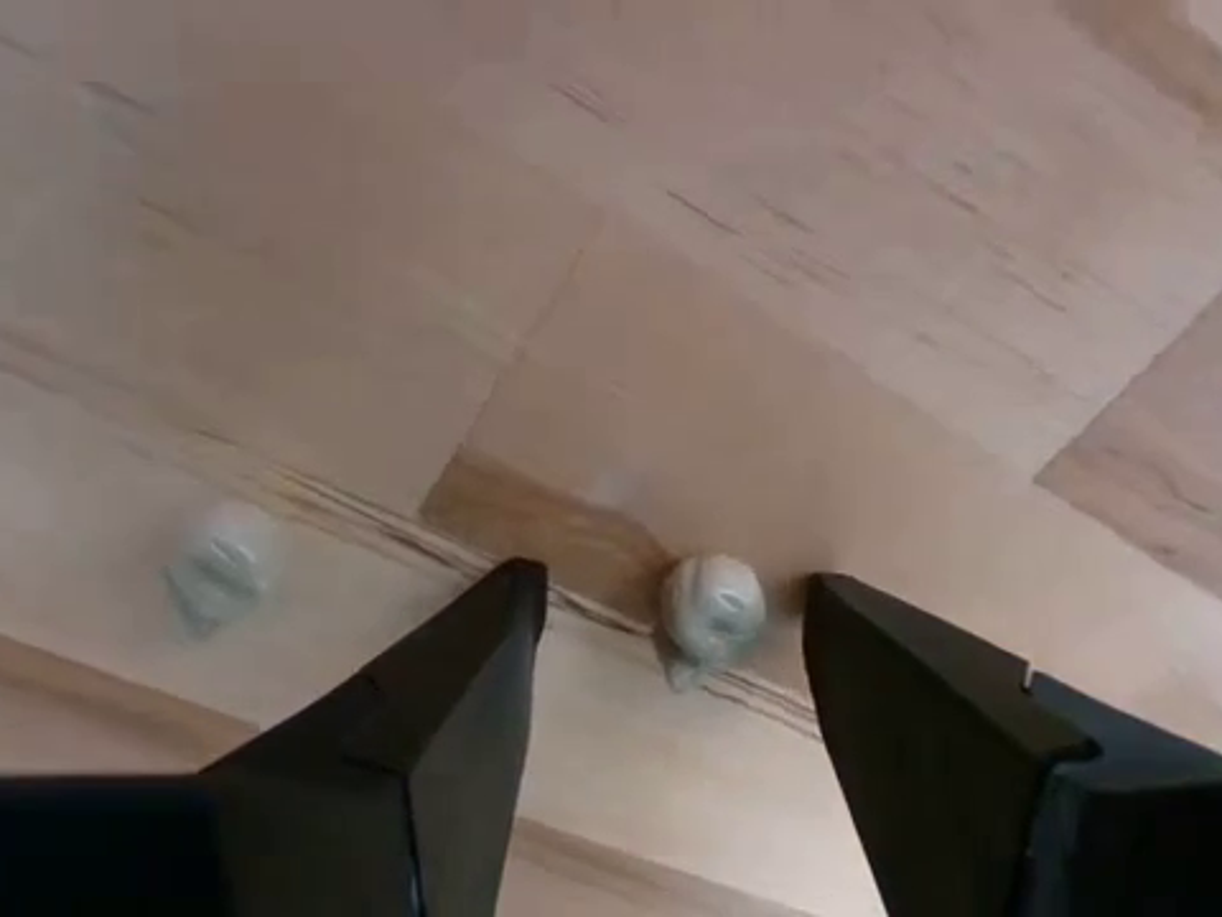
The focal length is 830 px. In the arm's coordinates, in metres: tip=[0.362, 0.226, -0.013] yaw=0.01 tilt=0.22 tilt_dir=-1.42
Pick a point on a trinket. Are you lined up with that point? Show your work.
Trinket: pixel (711, 604)
Spot straight below the gripper: (681, 597)
Offset right in the picture ≈ 0.002 m
Offset up in the picture ≈ 0.008 m
Picture right, in the arm's axes = (cos(yaw), sin(yaw)) = (cos(0.01), sin(0.01)) = (1.000, 0.010)
Picture up, in the arm's axes = (-sin(yaw), cos(yaw)) = (-0.010, 1.000)
Move = offset right × picture right + offset up × picture up = 0.002 × (1.000, 0.010) + 0.008 × (-0.010, 1.000) = (0.002, 0.008) m
Target = tip + move = (0.362, 0.226) + (0.002, 0.008) = (0.364, 0.234) m
Length of the move = √(0.002² + 0.008²) = 0.008 m
Lined up (within 0.02 m)? 0.008 < 0.02, so yes
